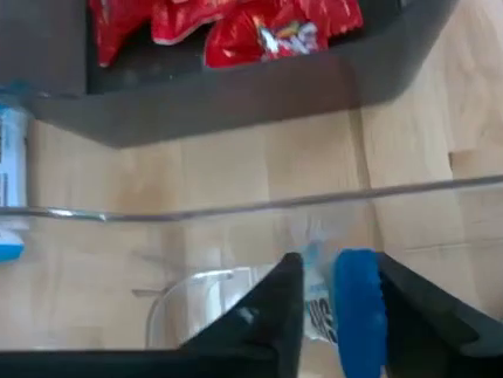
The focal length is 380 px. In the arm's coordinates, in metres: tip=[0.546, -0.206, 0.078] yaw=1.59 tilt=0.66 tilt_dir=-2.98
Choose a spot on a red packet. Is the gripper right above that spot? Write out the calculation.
Red packet: at (118, 19)
Going straight down, the gripper lands at: (345, 273)
Gap right in the image ≈ -0.112 m
Gap up in the image ≈ 0.134 m
Image right, in the arm's axes = (cos(yaw), sin(yaw)) = (cos(1.59), sin(1.59)) = (-0.019, 1.000)
Image up, in the arm's axes = (-sin(yaw), cos(yaw)) = (-1.000, -0.019)
Move = gap right · image right + gap up · image up = -0.112 · (-0.019, 1.000) + 0.134 · (-1.000, -0.019) = (-0.132, -0.115) m
New position = tip + move = (0.546, -0.206) + (-0.132, -0.115) = (0.414, -0.321) m
Length of the move = √((-0.132)² + (-0.115)²) = 0.175 m
Lined up (within 0.02 m)? 0.175 ≥ 0.02, so no
